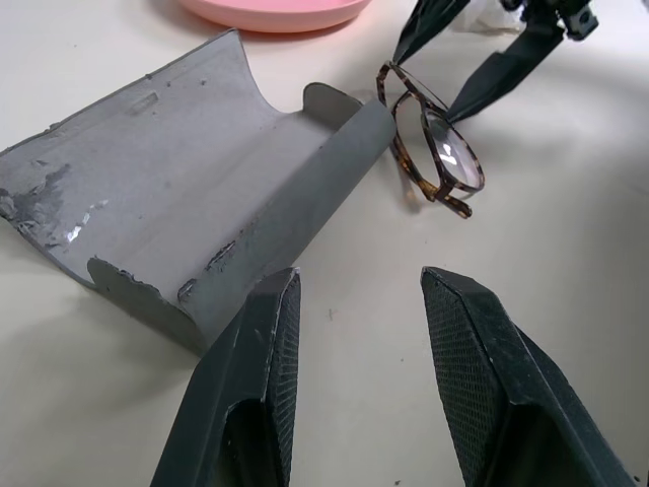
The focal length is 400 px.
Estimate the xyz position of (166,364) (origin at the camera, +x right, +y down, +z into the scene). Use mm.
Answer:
(-56, 43, 143)

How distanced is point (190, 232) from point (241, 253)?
0.198 ft

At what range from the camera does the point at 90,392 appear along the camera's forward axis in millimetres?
134

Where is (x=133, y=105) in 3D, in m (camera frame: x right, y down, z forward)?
(-0.087, -0.064, 0.180)

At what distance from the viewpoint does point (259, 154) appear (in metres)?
0.22

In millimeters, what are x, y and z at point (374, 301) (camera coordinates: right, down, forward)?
(21, 23, 165)

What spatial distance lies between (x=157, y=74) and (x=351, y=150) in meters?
0.10

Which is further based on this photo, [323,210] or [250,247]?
[323,210]

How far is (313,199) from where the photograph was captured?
0.540 ft

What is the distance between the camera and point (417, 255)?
0.599ft

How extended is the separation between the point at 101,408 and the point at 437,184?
0.18m

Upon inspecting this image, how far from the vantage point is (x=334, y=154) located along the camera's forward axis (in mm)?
174

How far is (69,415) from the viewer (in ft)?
0.42

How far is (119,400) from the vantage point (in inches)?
5.25

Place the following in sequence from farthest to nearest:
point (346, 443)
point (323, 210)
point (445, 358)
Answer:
point (323, 210) → point (346, 443) → point (445, 358)

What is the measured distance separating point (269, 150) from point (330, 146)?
0.06 meters

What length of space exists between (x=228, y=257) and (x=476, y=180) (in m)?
0.14

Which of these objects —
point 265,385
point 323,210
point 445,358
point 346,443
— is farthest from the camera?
point 323,210

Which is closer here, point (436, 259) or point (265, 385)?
point (265, 385)

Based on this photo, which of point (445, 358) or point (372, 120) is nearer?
point (445, 358)

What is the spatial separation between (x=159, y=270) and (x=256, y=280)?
5.3cm

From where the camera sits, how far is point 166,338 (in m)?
0.15

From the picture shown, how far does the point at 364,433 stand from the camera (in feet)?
0.42
